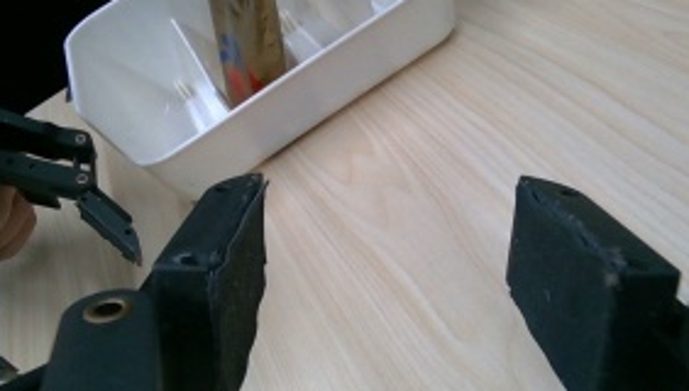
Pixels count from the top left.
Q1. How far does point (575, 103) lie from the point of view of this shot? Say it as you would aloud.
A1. eleven inches

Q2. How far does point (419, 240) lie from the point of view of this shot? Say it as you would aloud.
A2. ten inches

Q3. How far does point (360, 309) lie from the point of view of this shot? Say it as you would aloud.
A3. ten inches

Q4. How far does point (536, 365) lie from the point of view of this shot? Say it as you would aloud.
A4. eight inches

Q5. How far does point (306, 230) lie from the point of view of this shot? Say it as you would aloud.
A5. twelve inches

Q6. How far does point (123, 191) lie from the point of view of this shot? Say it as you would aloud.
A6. fifteen inches

